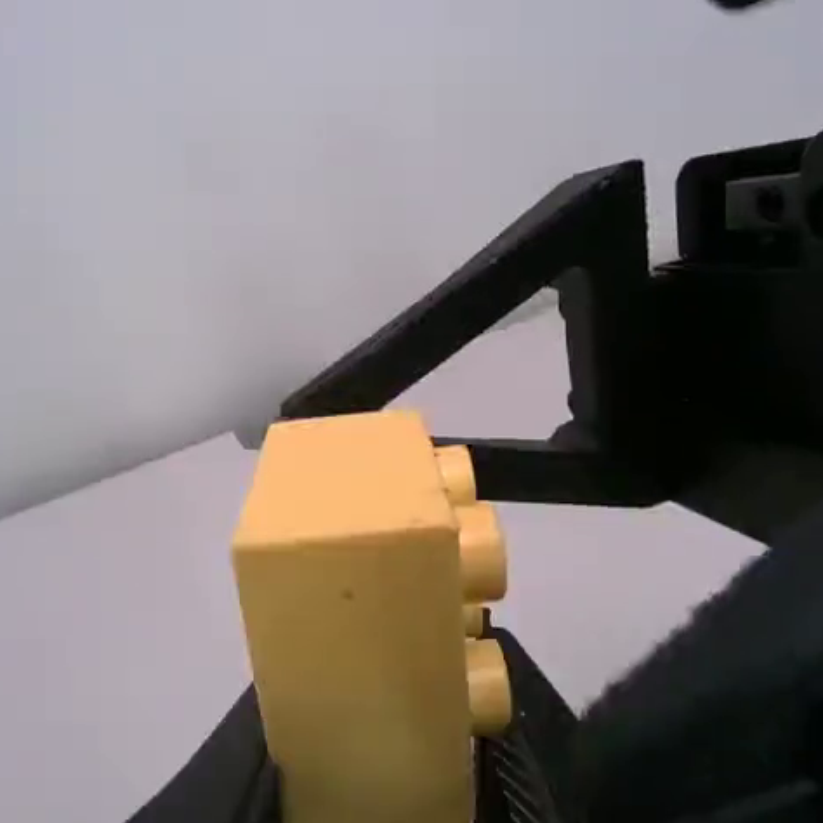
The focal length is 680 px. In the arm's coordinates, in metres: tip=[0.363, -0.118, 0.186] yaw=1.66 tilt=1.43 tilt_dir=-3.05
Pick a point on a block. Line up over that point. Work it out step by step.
Block: pixel (353, 645)
Where the gripper would land: (396, 669)
Offset right in the picture ~ -0.003 m
Offset up in the picture ~ -0.021 m (as if seen from straight overhead; perspective puts the point's pixel above the landing spot)
Picture right, in the arm's axes = (cos(yaw), sin(yaw)) = (cos(1.66), sin(1.66)) = (-0.089, 0.996)
Picture up, in the arm's axes = (-sin(yaw), cos(yaw)) = (-0.996, -0.089)
Move = offset right * picture right + offset up * picture up = -0.003 * (-0.089, 0.996) + (-0.021) * (-0.996, -0.089) = (0.021, -0.001) m
New position = tip + move = (0.363, -0.118) + (0.021, -0.001) = (0.384, -0.119) m
Distance to move = sqrt(0.021**2 + (-0.001)**2) = 0.021 m
Lined up before the move (within 0.02 m)? 0.021 >= 0.02, so no
